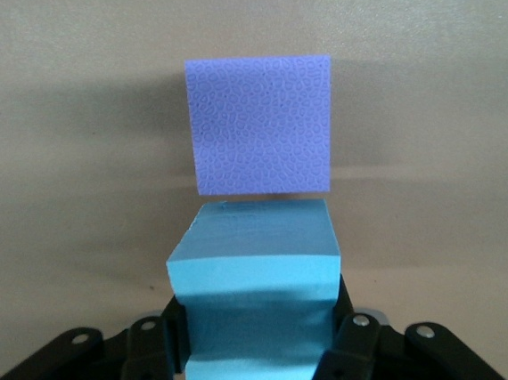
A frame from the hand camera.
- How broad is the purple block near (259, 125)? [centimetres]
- approx. 5.9 cm
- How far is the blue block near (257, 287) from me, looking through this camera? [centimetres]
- approx. 12.4 cm
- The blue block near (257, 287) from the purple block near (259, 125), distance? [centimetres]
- approx. 6.5 cm
